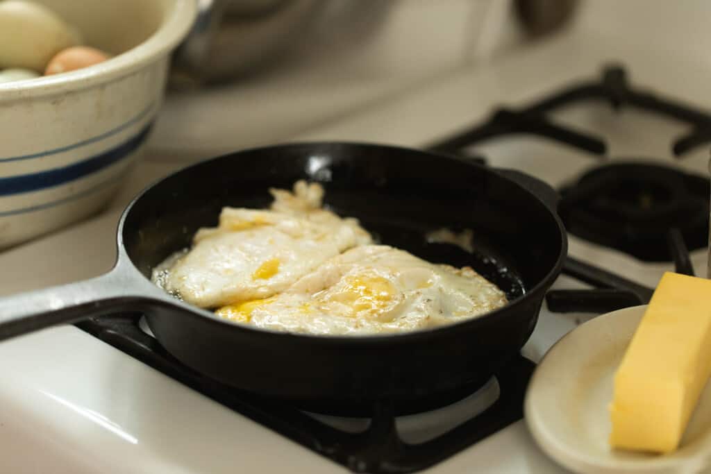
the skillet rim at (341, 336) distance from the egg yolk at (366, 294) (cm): 9.1
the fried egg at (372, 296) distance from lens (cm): 74.5
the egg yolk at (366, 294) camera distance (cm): 74.7
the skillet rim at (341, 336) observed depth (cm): 65.8
